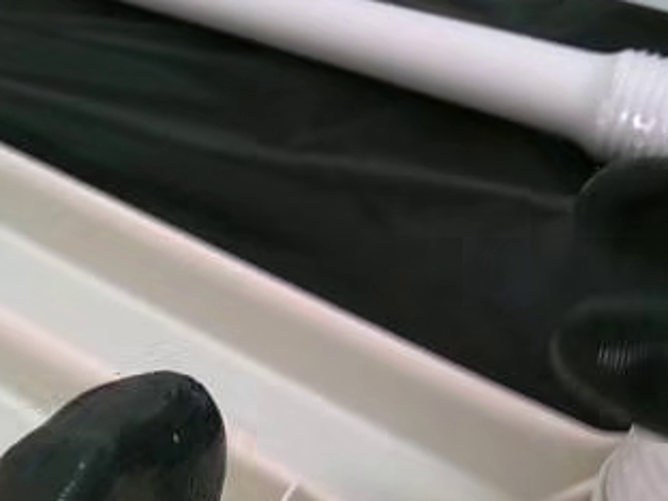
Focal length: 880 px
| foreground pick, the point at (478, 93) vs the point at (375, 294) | point at (375, 294) |
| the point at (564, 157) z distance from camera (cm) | 35 |
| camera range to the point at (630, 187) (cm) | 17 |
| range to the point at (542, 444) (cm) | 21 |
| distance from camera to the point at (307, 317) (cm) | 24 |
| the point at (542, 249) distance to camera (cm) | 30 |
